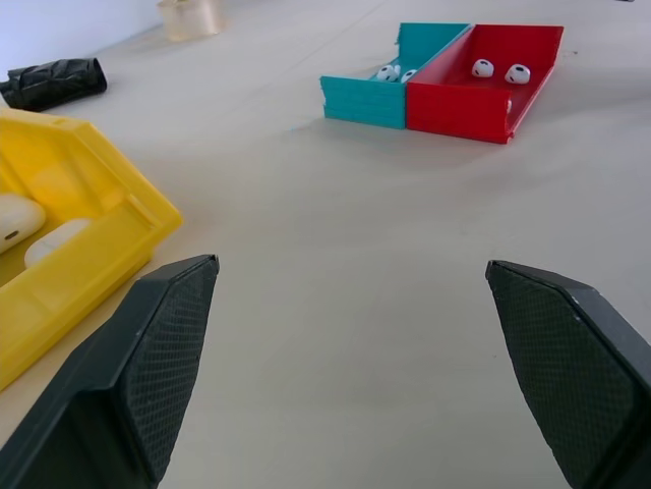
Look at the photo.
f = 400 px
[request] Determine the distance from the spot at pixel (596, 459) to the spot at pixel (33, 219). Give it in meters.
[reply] 0.343 meters
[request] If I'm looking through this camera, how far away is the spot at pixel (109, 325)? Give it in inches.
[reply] 2.6 inches
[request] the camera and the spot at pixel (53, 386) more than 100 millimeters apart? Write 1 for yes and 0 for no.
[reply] 0
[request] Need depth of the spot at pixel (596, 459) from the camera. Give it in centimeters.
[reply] 6.3 centimeters
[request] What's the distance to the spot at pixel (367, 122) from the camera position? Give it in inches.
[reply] 13.6 inches
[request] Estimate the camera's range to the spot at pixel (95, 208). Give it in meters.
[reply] 0.269 meters
